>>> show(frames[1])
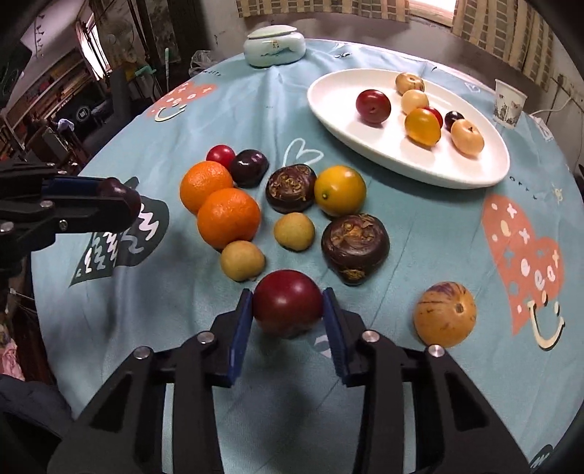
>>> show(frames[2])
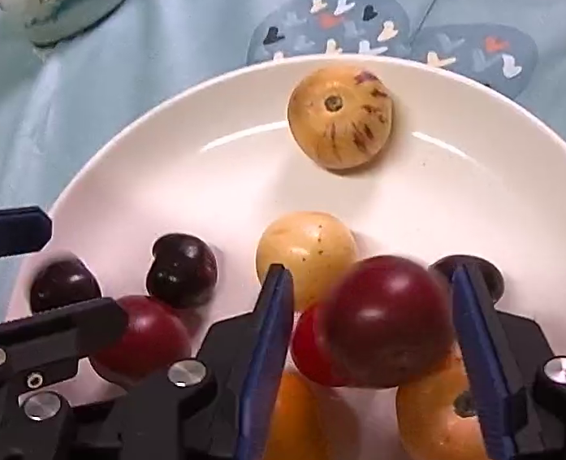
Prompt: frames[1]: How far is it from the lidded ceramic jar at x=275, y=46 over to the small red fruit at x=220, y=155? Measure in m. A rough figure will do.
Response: 0.33 m

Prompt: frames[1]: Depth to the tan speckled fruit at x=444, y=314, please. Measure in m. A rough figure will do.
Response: 0.10 m

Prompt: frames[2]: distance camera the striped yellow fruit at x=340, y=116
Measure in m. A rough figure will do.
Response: 0.20 m

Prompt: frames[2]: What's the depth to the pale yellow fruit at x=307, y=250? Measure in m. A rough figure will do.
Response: 0.17 m

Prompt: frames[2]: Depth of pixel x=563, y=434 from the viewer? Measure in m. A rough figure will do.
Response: 0.07 m

